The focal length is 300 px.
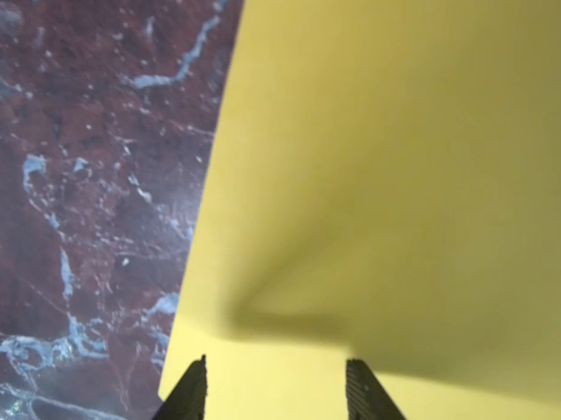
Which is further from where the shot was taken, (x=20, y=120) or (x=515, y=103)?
(x=20, y=120)

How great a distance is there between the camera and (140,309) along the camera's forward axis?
11.7 cm

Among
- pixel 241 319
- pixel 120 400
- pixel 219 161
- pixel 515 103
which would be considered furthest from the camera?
pixel 120 400

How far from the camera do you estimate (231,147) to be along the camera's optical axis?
0.083 meters

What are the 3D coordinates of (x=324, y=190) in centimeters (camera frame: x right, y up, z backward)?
(1.2, 0.5, -8.2)

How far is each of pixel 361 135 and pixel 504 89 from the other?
3.0 centimetres

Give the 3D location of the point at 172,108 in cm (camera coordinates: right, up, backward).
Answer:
(-3.0, 2.6, -8.3)

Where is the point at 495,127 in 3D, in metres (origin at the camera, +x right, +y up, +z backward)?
(0.048, 0.017, -0.068)

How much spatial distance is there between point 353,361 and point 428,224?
45mm

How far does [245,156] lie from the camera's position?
0.274 feet

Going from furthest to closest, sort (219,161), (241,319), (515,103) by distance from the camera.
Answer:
(241,319) → (219,161) → (515,103)

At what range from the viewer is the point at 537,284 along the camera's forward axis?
0.080m

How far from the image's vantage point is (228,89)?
77 mm

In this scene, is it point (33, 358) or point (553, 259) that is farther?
point (33, 358)

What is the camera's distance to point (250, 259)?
0.097 metres

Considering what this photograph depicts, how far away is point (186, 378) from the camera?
8.4 cm

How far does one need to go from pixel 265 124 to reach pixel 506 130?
55mm

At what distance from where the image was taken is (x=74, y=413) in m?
0.160

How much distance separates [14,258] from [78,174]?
5.7cm

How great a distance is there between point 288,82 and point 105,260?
0.089 meters

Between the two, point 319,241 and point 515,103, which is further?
point 319,241

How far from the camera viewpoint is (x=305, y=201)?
85 millimetres
